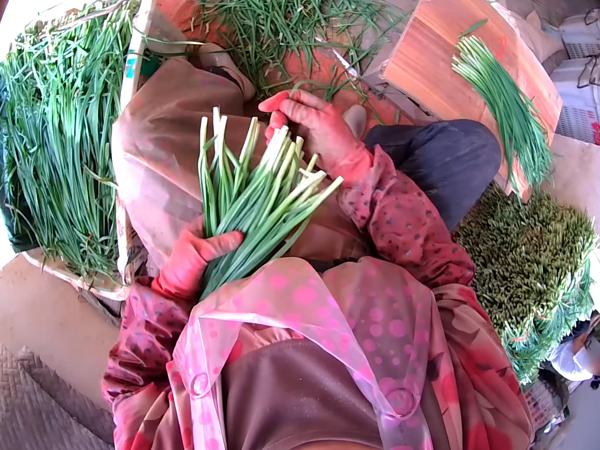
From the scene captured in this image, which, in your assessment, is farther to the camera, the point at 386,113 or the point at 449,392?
the point at 386,113

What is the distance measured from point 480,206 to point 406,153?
1.982 feet

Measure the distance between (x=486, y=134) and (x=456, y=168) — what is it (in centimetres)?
8.5

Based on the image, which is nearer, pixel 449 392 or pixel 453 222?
pixel 449 392

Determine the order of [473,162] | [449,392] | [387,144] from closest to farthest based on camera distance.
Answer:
[449,392] → [473,162] → [387,144]

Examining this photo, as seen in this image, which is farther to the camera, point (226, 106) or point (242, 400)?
point (226, 106)

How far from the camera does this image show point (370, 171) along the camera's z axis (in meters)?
0.293

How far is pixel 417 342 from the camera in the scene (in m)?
0.181

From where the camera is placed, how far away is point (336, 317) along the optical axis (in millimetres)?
170

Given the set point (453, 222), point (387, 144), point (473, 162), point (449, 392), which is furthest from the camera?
point (387, 144)

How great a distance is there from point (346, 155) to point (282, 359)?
0.762 feet

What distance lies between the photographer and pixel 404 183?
329 millimetres

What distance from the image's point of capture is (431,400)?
0.138 metres

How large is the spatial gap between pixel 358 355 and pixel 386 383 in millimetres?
47

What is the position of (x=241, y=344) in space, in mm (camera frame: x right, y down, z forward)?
(-51, 106, 207)

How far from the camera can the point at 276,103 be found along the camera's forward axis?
0.913 feet

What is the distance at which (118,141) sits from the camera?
0.940 ft

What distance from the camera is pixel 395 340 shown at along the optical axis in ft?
0.607

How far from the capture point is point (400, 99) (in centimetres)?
64.7

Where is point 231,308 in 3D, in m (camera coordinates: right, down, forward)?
(-0.052, 0.063, 0.184)

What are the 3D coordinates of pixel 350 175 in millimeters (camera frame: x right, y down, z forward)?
(62, -61, 309)

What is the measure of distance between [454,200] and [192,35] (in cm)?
78.6

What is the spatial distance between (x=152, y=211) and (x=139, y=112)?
0.151 meters
